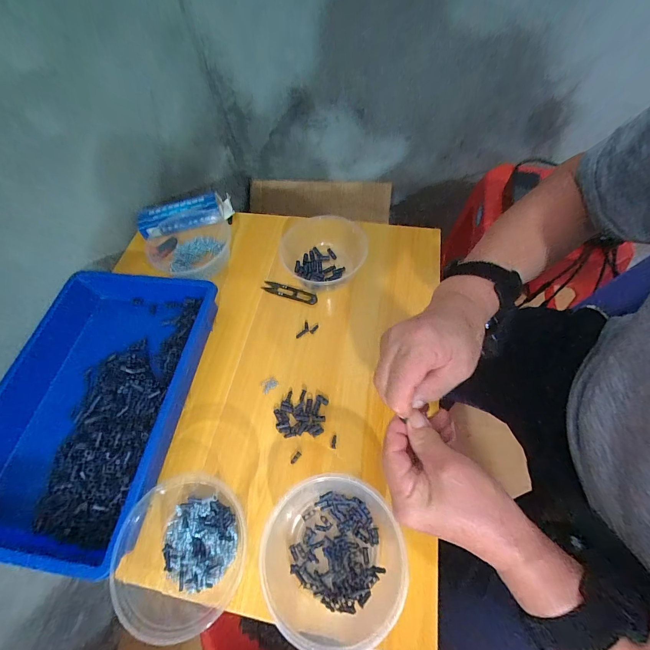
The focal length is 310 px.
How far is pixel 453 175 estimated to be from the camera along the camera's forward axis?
3.057ft

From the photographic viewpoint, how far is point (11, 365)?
0.429 metres

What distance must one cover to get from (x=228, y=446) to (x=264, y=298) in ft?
0.766

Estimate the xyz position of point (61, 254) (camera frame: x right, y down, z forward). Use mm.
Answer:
(-410, -110, 480)

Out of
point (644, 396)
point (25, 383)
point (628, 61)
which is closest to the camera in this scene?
point (644, 396)

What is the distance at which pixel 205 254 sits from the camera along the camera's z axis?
0.560 metres

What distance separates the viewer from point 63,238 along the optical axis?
47.9 centimetres

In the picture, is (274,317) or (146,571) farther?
(274,317)

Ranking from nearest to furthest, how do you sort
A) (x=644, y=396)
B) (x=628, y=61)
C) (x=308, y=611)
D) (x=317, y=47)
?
(x=644, y=396)
(x=308, y=611)
(x=317, y=47)
(x=628, y=61)

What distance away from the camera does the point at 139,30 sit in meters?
0.577

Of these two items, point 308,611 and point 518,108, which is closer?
point 308,611

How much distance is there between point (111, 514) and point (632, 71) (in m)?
1.251

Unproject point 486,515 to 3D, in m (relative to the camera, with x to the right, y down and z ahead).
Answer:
(0.112, 0.133, 0.215)

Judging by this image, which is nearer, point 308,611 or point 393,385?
point 393,385

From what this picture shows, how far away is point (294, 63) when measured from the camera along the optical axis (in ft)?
2.055

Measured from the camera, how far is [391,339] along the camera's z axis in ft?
0.905

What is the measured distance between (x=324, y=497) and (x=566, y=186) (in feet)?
1.430

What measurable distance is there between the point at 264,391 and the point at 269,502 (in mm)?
139

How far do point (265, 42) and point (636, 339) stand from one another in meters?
0.687

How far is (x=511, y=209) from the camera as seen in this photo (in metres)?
0.348

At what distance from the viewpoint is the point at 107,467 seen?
38.8 cm

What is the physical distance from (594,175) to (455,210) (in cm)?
78.5

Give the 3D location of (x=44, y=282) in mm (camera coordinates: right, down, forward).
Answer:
(-415, -62, 456)
